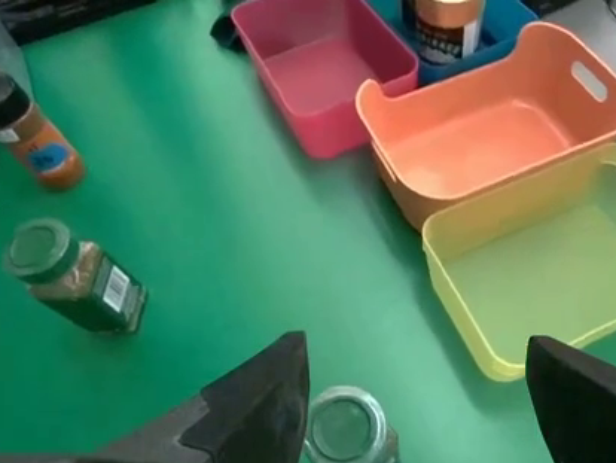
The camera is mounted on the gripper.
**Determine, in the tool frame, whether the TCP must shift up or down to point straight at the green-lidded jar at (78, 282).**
down

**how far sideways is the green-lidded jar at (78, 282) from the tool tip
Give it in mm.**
213 millimeters to the left

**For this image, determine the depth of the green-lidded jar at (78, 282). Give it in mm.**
roughly 328 millimeters

